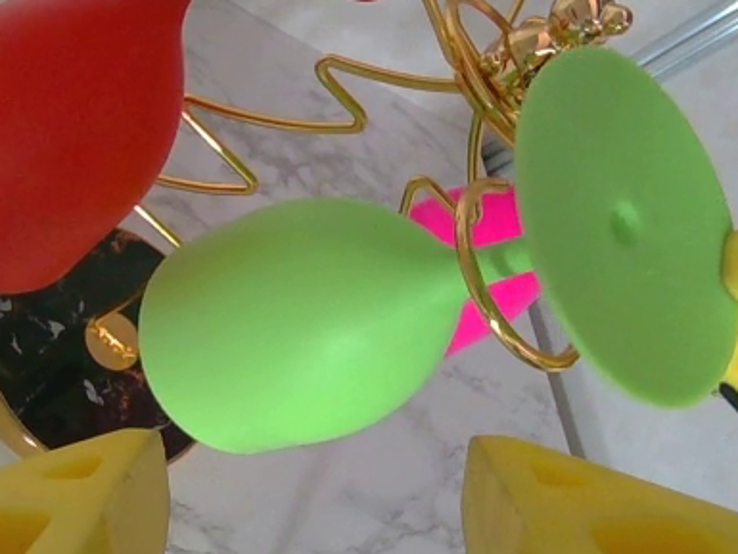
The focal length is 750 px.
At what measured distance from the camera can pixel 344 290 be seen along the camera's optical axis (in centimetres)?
20.3

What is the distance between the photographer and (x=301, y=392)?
21.3cm

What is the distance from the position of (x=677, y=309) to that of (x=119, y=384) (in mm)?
329

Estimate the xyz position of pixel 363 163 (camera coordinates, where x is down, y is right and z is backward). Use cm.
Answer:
(-11.3, -0.7, -74.8)

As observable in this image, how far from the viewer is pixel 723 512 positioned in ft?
0.245

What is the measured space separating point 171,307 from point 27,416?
0.592 feet

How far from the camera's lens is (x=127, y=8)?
199mm

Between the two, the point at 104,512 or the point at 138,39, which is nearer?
the point at 104,512

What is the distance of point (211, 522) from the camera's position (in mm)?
448

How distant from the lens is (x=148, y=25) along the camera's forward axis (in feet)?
0.661

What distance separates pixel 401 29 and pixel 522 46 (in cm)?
54.3

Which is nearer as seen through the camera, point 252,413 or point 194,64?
point 252,413

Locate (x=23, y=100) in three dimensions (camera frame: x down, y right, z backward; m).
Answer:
(-0.049, -0.096, -0.198)

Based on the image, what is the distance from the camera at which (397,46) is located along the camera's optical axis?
0.791 meters

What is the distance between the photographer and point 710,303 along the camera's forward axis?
0.549 ft

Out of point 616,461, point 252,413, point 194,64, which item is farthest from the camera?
point 616,461

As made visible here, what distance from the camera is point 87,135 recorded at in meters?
0.206

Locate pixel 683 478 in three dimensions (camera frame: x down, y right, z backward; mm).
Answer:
(205, 320, -801)

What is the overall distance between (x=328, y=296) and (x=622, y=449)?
28.62 inches

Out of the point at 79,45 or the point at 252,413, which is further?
the point at 252,413

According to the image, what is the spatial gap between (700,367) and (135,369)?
33.6 cm

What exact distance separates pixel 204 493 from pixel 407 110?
1.791 ft

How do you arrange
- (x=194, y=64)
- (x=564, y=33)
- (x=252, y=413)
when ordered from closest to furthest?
(x=252, y=413) < (x=564, y=33) < (x=194, y=64)
